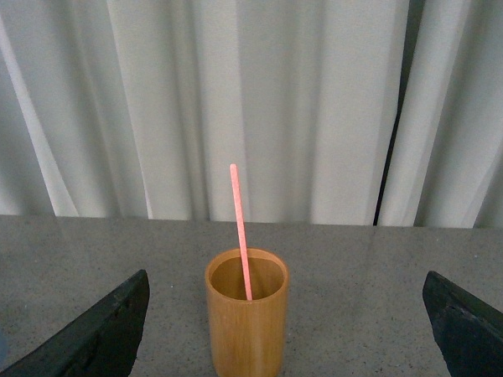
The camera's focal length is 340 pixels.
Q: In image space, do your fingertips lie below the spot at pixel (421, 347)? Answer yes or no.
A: No
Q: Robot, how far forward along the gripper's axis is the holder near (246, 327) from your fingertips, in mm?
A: 132 mm
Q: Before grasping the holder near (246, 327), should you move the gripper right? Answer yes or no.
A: No
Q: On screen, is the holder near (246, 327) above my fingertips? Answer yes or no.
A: No
